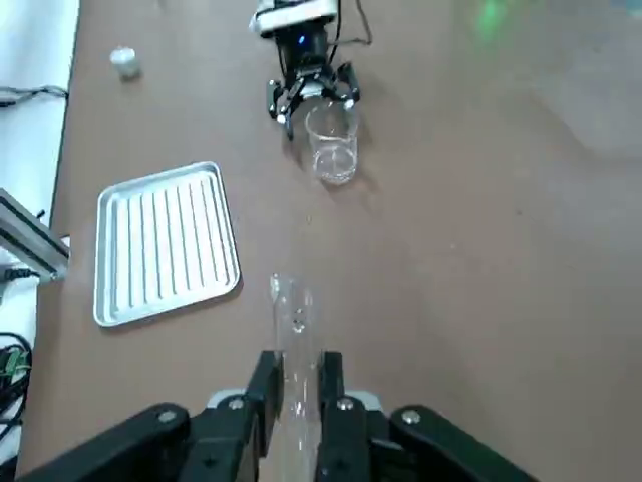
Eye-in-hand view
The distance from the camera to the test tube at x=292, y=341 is 14 centimetres.
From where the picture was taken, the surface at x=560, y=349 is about 45 centimetres away.
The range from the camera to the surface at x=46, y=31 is 97 centimetres.
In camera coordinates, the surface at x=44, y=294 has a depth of 54 centimetres.
